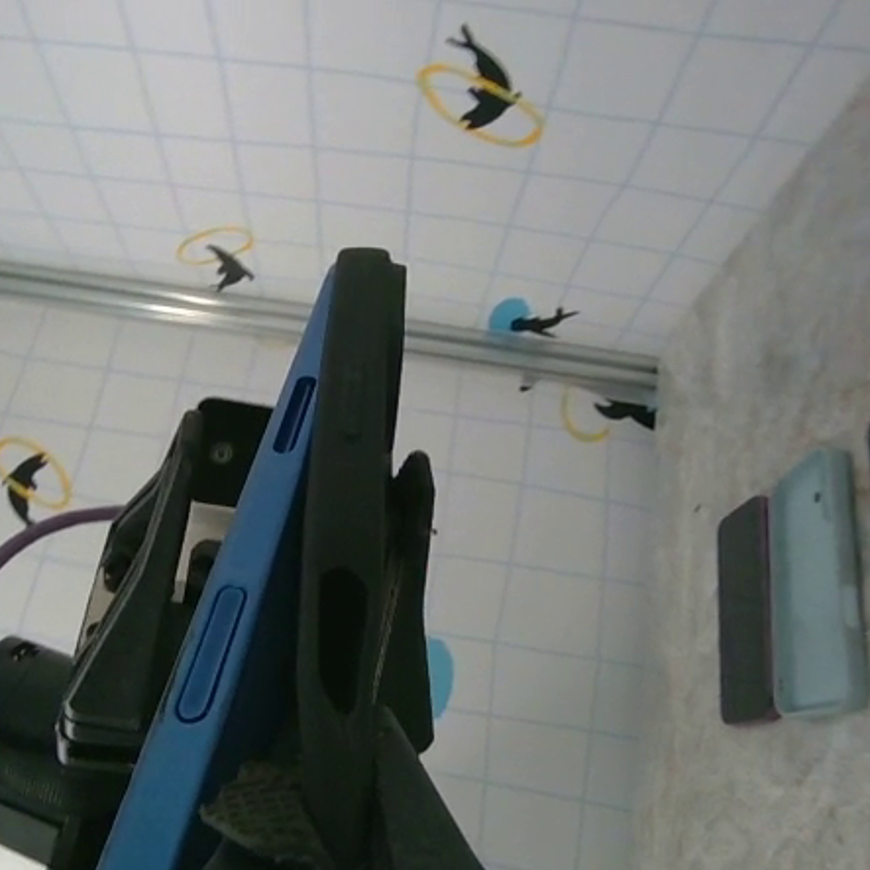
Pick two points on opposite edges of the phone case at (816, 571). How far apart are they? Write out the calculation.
True span ≈ 15.1 cm
Endpoints: (811, 455), (823, 716)
Apparent span = sqrt((823 - 811)^2 + (716 - 455)^2) = 261 px
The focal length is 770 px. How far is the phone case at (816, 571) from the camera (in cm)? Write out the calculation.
Depth = focal length * true span / apparent span = 770 * 15.1 / 261 = 44.5 cm
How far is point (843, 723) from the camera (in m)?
0.40
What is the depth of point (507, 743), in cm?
75.4
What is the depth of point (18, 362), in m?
0.91
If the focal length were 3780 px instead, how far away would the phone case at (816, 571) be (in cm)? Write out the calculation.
Depth = focal length * true span / apparent span = 3780 * 15.1 / 261 = 218.7 cm
